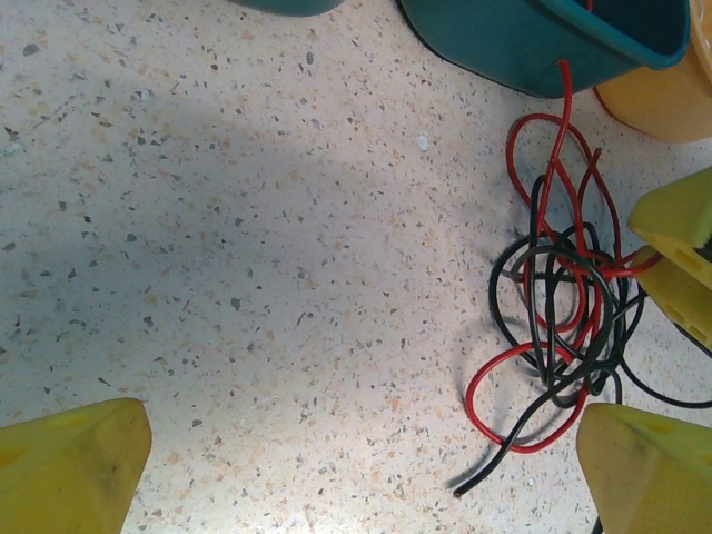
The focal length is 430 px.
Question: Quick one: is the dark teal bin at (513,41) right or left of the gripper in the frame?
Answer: right

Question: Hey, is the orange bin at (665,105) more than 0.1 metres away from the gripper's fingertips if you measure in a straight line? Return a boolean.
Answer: true

